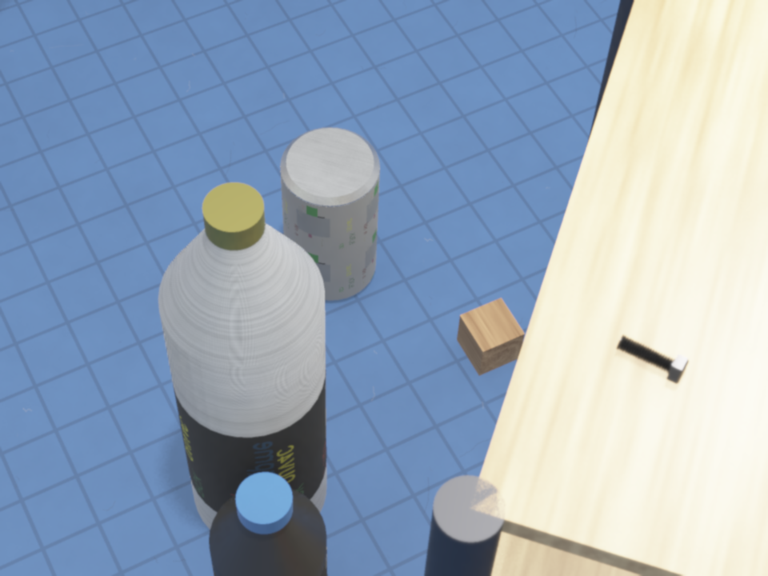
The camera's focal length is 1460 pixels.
Question: What's the distance to the cube near 490,336 from the camera position? Roughly is fine.
Answer: About 100 centimetres.

Question: Compared with the point at 393,283, is the bottle near 268,532 farther from the camera? Write 1 for yes and 0 for no.
Answer: 0

Question: Of the point at 665,521 and the can near 333,206, which has the smaller depth?
Answer: The point at 665,521.

Question: Between the point at 314,466 and the point at 158,94, which is nearer the lens?
Answer: The point at 314,466.

Question: What is the true 3D distance from the cube near 490,336 to the bottle near 268,532? Roughly is fine.
Answer: About 28 centimetres.

Question: Please tell me the depth of the point at 130,83 as seen from the camera. Roughly is fine.
Answer: About 116 centimetres.

Question: So how far is the can near 333,206 from the point at 158,94? Roughly is fine.
Answer: About 27 centimetres.

